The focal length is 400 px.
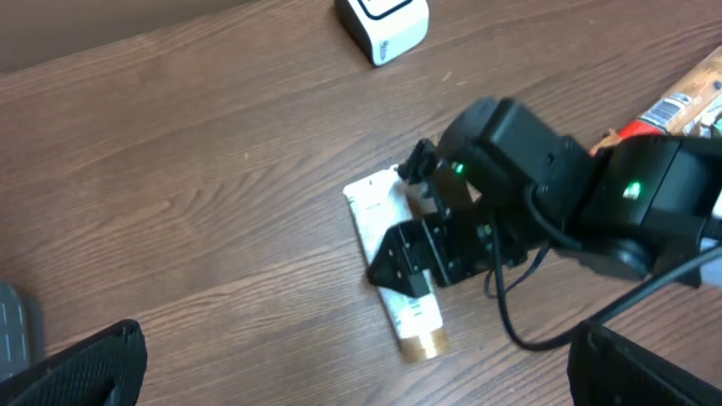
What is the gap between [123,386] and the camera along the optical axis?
3.35 inches

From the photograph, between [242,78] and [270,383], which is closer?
[270,383]

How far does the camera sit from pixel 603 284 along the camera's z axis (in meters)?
0.47

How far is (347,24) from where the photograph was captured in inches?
21.58

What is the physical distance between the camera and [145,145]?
515 millimetres

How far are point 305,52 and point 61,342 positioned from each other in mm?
467

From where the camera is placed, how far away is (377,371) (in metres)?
0.45

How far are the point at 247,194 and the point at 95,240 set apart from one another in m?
0.19

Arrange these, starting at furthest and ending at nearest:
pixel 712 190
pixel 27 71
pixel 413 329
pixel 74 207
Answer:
1. pixel 27 71
2. pixel 74 207
3. pixel 413 329
4. pixel 712 190

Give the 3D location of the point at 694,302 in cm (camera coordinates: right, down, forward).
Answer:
(38.5, 11.5, 47.0)

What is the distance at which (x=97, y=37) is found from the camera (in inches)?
21.68

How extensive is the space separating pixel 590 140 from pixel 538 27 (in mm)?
180

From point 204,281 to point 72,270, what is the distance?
16.2 centimetres

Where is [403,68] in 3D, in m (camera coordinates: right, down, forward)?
(0.057, -0.184, 0.551)

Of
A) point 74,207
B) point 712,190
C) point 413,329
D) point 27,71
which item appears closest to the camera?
point 712,190

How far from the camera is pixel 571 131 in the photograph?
52.9 cm

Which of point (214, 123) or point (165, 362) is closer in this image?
point (165, 362)

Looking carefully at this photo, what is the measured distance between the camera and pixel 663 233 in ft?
0.70

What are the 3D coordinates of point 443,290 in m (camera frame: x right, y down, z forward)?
(0.096, 0.101, 0.470)

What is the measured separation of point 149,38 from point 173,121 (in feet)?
0.47

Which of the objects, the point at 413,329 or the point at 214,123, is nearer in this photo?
the point at 413,329

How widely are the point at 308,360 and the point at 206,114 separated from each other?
0.34 m

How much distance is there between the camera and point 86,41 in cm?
54.9
